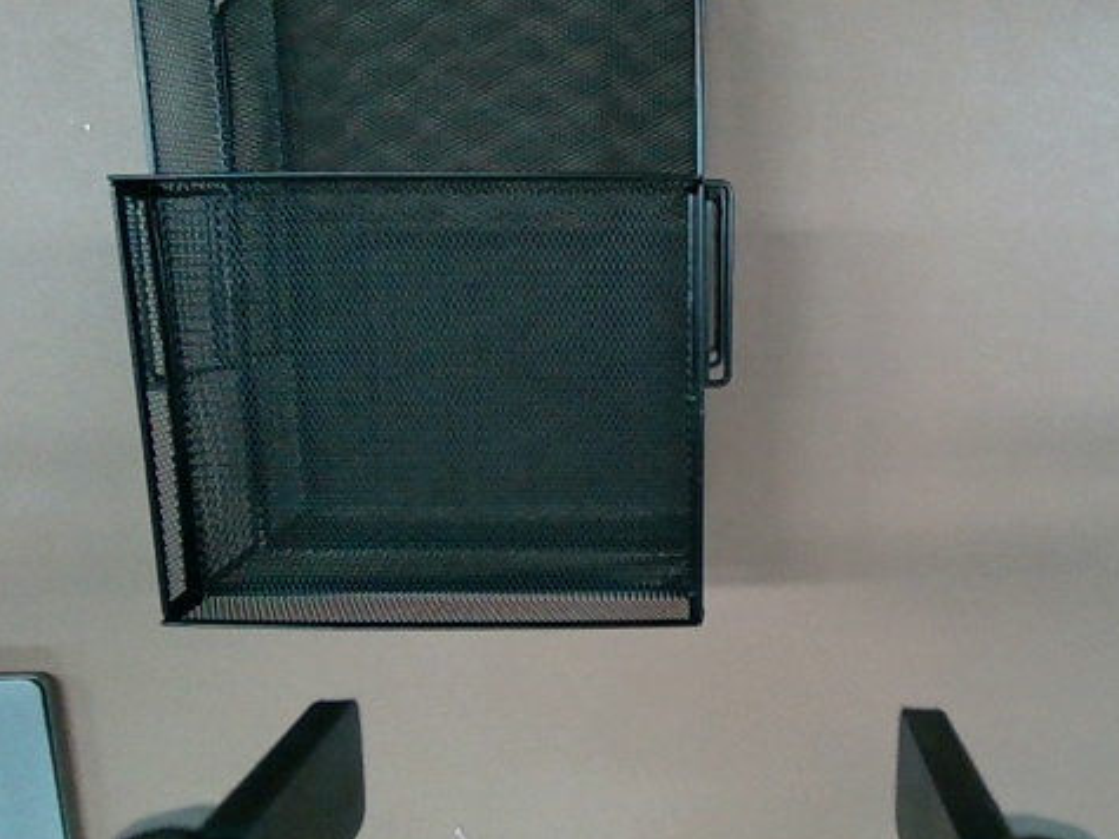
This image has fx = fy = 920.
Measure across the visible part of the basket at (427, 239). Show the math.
Actual span ≈ 26.5 cm
Opposite edges: (122, 262), (728, 269)
Apparent span = √((728 − 122)² + (269 − 262)²) = 606 px
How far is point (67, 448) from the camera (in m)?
0.547
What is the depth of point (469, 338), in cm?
53.0
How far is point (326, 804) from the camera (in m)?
0.135
